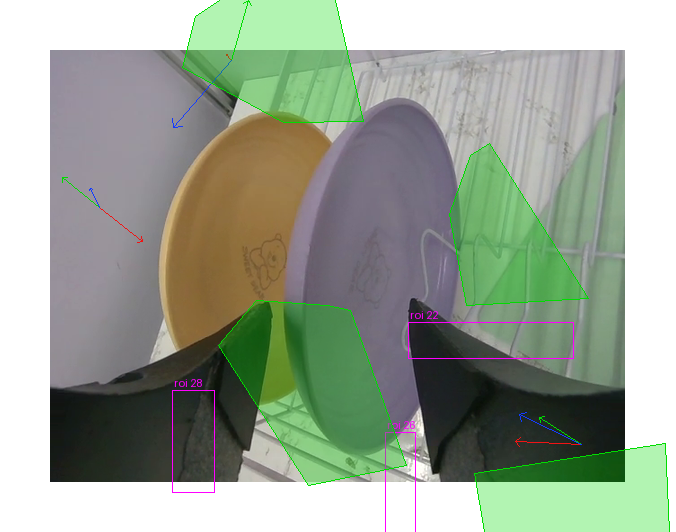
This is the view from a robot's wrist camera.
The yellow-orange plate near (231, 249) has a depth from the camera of 23 centimetres.
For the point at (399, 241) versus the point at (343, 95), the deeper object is the point at (343, 95).
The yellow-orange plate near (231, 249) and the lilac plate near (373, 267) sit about 10 centimetres from each other.
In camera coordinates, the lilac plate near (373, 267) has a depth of 19 centimetres.
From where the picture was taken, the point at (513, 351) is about 27 centimetres away.
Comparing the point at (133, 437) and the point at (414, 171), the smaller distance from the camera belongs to the point at (133, 437).
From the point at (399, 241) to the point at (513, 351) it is 14 centimetres.
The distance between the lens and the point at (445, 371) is 10 centimetres.
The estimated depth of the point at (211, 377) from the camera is 8 centimetres.
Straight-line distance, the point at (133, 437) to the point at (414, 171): 20 centimetres.
